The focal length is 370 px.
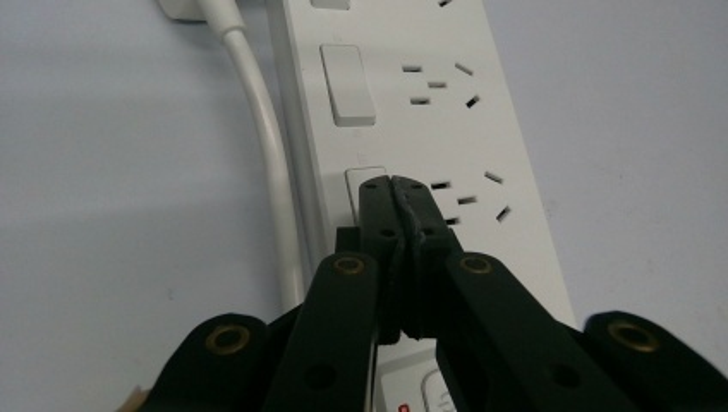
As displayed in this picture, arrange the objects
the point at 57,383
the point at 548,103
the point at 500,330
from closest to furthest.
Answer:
the point at 500,330 → the point at 57,383 → the point at 548,103

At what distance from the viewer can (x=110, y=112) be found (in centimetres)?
12.0

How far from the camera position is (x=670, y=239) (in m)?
0.198

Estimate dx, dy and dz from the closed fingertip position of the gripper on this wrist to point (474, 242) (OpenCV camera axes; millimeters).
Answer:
(27, 10, 14)

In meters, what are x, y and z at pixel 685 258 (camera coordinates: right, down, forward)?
(0.173, 0.028, 0.199)

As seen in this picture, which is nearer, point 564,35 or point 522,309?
point 522,309

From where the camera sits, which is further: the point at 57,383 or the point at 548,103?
the point at 548,103

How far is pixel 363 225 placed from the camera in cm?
8.1

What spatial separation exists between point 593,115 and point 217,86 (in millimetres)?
188

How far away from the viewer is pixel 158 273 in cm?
11.4

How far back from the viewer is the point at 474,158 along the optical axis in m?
0.134

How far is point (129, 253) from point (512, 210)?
127mm

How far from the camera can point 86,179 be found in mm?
113

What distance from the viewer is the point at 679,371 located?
52mm

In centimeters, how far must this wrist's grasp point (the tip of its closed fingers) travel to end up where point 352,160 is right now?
2.2

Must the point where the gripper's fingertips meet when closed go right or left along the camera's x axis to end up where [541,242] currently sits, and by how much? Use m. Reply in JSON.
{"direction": "right", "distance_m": 0.054}

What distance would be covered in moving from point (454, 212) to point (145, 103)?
110 millimetres

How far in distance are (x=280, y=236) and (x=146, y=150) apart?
0.054m

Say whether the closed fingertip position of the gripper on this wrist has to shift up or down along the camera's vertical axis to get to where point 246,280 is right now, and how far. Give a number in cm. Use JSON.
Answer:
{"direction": "down", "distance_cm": 2.2}

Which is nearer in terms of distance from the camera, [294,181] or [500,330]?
[500,330]

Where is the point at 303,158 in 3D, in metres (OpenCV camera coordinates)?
(-0.020, -0.015, 0.121)

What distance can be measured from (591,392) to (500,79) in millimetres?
126

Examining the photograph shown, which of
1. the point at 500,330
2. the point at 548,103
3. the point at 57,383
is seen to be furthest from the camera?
the point at 548,103

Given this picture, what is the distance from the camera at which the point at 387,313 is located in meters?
0.077

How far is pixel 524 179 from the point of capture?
13.9 cm

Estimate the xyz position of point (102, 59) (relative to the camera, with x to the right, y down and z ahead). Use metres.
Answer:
(-0.087, -0.049, 0.122)

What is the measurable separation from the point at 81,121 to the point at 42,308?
0.186 ft
